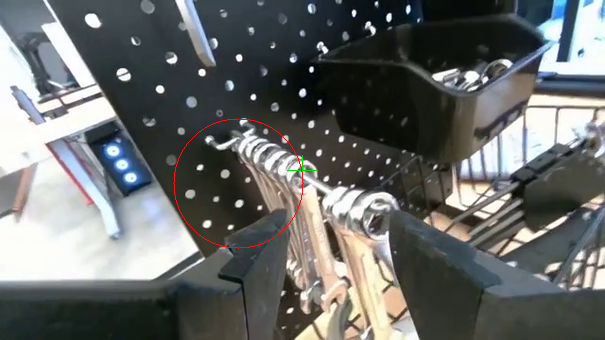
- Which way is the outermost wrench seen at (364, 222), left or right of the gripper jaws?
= right
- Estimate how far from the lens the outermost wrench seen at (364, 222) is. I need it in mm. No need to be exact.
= 112
